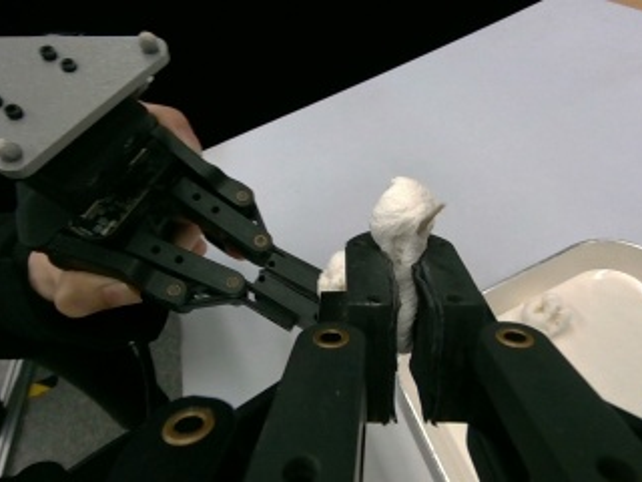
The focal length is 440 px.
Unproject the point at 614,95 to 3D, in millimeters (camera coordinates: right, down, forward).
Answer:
(241, -120, 338)

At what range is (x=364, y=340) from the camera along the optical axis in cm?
7.1

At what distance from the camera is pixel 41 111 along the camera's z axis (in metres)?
0.150

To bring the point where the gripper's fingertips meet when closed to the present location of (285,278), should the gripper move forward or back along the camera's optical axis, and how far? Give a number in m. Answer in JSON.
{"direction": "forward", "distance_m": 0.076}

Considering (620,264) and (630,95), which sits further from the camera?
(630,95)

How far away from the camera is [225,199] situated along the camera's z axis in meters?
0.201

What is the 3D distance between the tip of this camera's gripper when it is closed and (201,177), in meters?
0.119

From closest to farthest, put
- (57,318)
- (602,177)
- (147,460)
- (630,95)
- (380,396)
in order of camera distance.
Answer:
1. (147,460)
2. (380,396)
3. (57,318)
4. (602,177)
5. (630,95)

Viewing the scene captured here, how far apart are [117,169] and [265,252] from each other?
67 millimetres

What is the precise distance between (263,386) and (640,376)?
0.663 ft

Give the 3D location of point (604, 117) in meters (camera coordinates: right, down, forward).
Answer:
(0.223, -0.097, 0.324)

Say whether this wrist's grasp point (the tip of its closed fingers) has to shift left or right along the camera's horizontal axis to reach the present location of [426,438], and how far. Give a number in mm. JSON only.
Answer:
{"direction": "right", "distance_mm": 33}

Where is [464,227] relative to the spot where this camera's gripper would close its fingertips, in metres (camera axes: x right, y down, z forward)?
(0.083, -0.018, 0.187)

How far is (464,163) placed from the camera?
0.345 meters

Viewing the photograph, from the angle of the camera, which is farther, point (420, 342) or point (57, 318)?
point (57, 318)

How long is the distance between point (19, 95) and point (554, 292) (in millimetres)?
260

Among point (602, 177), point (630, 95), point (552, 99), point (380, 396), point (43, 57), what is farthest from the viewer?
point (552, 99)

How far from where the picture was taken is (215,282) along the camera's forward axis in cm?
18.6

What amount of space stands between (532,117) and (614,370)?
0.230 meters

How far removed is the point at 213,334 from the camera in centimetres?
31.2

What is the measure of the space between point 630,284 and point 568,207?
70 mm

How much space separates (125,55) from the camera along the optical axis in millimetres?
157

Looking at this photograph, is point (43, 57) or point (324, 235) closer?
point (43, 57)

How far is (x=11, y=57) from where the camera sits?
0.150 m

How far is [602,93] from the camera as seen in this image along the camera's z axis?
34.4 cm

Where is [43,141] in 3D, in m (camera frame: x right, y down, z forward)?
(-0.090, -0.032, 0.149)

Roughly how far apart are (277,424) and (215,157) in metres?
0.465
